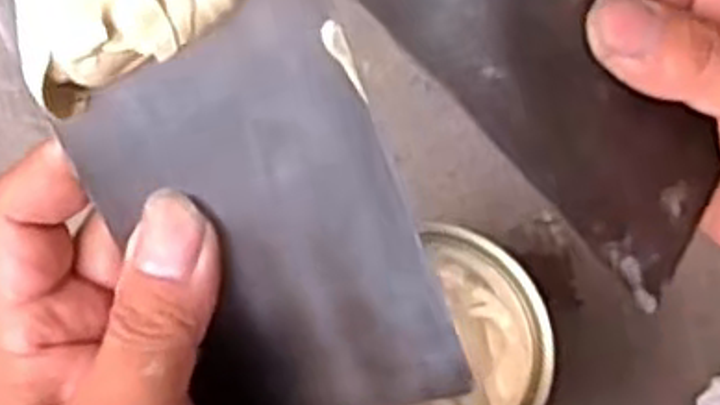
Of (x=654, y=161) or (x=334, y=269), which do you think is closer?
(x=334, y=269)

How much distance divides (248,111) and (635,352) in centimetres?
70.0

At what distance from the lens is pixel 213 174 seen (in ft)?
0.870

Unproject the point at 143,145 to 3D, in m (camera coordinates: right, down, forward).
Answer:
(-0.050, -0.013, 0.262)

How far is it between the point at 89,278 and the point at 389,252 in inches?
2.96

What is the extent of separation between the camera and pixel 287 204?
266 mm

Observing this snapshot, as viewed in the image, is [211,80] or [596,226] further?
[596,226]

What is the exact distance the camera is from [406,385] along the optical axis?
29.1 centimetres

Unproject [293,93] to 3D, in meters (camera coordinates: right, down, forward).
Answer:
(-0.015, -0.024, 0.249)

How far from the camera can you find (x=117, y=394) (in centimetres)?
25.9

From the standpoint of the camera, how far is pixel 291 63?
0.802ft

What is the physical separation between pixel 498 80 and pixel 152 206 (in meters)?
0.091

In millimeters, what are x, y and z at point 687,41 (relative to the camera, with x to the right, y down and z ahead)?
(85, -42, 298)

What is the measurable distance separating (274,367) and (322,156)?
6.7 centimetres

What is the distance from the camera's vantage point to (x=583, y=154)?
303 mm

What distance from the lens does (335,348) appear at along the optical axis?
29.0cm

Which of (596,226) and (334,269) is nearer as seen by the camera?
(334,269)

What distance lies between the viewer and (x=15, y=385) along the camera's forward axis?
0.268m

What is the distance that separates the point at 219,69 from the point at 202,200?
0.036 meters

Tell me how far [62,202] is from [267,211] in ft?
0.162

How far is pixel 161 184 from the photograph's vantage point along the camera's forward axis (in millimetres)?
266
